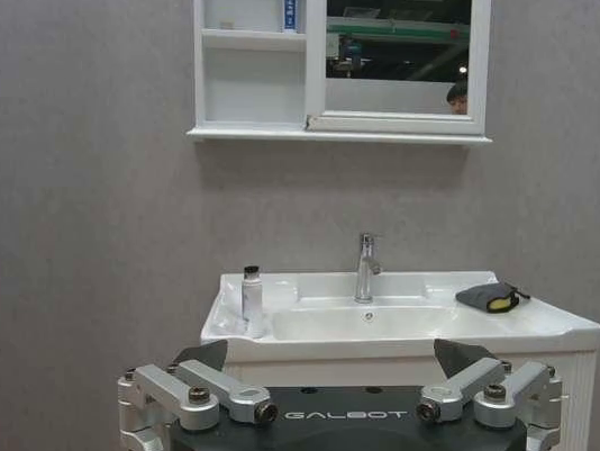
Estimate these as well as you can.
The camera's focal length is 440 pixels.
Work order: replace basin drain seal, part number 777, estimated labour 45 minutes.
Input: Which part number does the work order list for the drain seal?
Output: The work order lists part number 777.
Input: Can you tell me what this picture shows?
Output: A robot gripper marked GALBOT faces a white sink with a faucet, a bottle and a dark pouch-like item on it, below a mirrored wall cabinet.
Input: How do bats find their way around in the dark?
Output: Many bats use echolocation, making sounds and listening for the echoes.
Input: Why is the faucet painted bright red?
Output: It isn't red; it's silver.
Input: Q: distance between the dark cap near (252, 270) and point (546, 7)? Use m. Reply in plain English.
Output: ~1.13 m
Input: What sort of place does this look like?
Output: A bathroom-style washbasin area.
